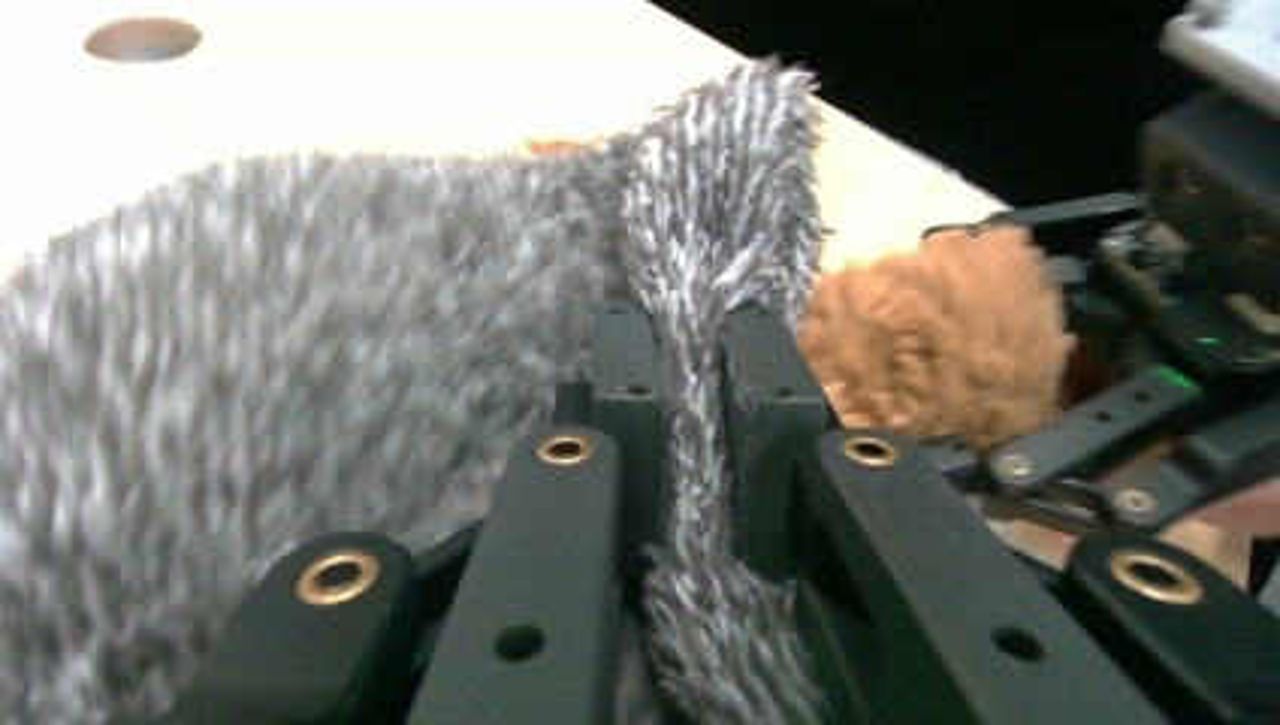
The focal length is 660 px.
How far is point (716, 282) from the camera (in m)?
0.110
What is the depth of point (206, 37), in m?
0.322
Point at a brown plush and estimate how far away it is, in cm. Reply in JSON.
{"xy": [934, 339], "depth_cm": 15.6}
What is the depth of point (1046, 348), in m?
0.163
